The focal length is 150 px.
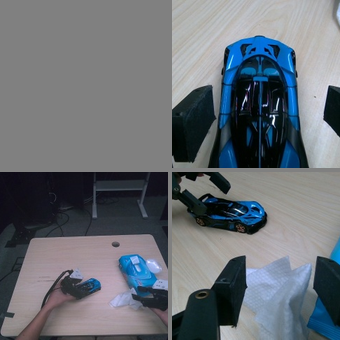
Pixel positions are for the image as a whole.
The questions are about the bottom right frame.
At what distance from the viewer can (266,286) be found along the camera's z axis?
0.17 metres

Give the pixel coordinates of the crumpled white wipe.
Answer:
(278, 291)

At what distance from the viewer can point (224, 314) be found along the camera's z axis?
0.07 metres

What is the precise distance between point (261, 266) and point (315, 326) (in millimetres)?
110

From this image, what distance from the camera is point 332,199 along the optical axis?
29.8 centimetres

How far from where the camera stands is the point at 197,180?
49.3cm

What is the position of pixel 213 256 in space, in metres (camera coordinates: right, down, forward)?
(-0.067, 0.001, 0.247)

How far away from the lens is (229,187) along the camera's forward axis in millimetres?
296

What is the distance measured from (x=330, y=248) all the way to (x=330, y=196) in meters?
0.15

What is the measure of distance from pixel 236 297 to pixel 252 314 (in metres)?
0.11

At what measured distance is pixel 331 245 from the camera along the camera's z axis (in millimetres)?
219

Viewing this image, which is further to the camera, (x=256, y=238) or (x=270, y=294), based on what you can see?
(x=256, y=238)

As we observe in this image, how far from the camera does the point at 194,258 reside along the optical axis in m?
0.25

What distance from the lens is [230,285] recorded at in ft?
0.23

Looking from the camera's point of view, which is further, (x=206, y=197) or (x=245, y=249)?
(x=206, y=197)

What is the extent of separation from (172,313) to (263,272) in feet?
0.41

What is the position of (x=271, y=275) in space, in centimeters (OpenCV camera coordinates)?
(1.9, 2.2, 17.6)

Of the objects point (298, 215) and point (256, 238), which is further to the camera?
point (298, 215)
